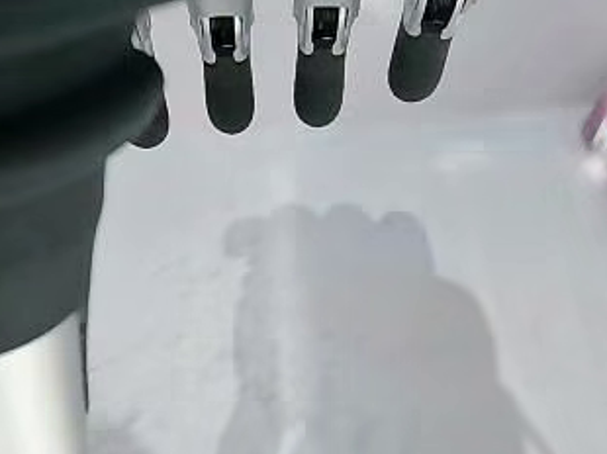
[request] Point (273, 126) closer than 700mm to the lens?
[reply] Yes
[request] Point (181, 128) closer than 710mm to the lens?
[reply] Yes
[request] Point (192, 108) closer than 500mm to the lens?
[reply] Yes
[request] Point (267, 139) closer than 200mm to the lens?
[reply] No
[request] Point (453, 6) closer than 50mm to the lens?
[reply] No
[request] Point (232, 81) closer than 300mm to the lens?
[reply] Yes
